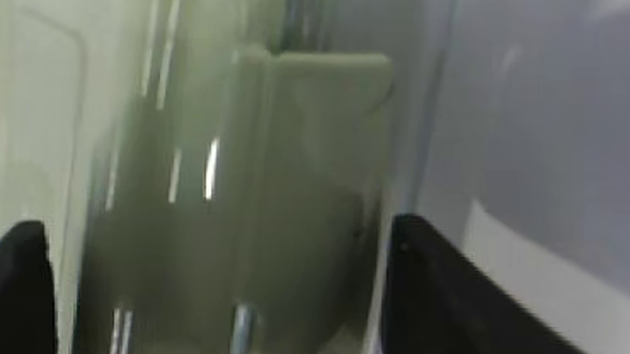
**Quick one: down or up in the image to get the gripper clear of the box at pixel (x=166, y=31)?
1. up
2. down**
2.

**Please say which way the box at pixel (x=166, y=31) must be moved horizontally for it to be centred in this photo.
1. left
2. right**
2.

